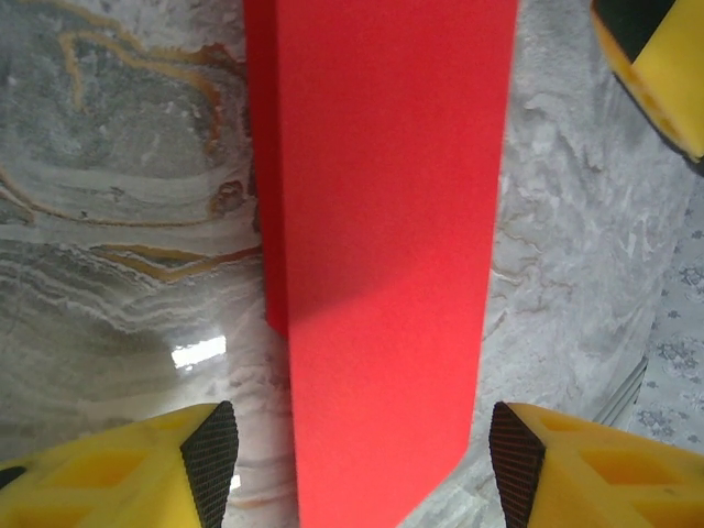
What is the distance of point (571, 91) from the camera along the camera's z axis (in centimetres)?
20.6

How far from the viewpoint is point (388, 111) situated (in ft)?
0.341

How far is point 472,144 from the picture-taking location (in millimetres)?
136

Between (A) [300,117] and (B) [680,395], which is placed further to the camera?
(B) [680,395]

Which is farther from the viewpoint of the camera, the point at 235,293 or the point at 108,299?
the point at 235,293

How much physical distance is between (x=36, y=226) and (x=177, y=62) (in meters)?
0.039

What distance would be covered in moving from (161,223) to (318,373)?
5.4 centimetres

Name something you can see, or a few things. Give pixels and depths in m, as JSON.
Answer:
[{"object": "paper", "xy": [385, 253], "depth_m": 0.118}]

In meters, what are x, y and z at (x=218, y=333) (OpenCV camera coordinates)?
(-0.033, 0.017, 0.103)

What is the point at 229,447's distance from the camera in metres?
0.090

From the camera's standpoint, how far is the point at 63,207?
7.4 cm

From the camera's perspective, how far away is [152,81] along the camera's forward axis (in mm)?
79

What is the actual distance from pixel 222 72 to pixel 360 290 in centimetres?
6.1

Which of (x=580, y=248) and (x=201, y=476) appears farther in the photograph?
(x=580, y=248)

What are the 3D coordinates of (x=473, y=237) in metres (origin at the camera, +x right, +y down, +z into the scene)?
(0.041, -0.010, 0.153)

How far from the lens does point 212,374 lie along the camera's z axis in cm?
10.5

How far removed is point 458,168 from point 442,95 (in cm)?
2.4

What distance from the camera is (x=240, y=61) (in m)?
0.089
